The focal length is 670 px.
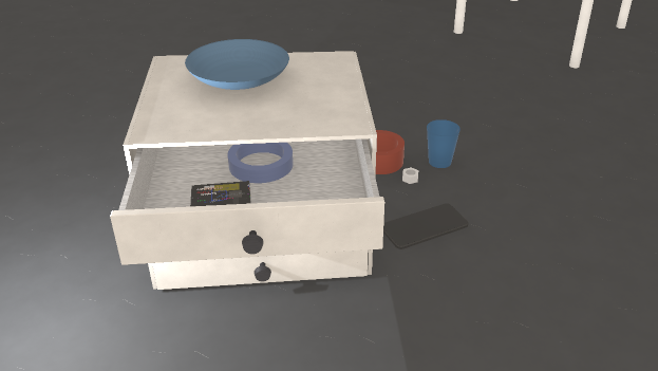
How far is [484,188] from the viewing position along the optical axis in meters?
1.369

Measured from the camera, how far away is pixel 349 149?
3.724 ft

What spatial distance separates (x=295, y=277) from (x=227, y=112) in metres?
0.297

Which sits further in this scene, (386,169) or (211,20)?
(211,20)

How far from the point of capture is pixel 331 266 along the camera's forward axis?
1.131 m

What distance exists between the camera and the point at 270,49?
119.1 cm

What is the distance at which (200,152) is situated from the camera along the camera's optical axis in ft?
3.707

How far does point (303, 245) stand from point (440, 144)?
57.2 centimetres

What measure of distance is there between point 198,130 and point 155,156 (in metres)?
0.134

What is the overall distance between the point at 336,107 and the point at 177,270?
367 mm

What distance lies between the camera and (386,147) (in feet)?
4.845

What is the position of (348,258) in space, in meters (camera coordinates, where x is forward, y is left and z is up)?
(1.123, -0.032, -0.121)

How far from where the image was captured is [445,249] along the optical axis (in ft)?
3.984

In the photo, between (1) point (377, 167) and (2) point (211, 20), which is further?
(2) point (211, 20)

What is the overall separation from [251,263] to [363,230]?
0.915 ft

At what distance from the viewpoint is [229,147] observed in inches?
44.99

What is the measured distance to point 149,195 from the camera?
1.034m

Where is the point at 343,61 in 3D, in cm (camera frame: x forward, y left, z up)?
(121.2, -2.7, 22.4)

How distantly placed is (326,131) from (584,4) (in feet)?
3.530

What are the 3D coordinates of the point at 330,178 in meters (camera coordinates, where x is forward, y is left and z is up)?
(1.066, -0.002, 0.012)
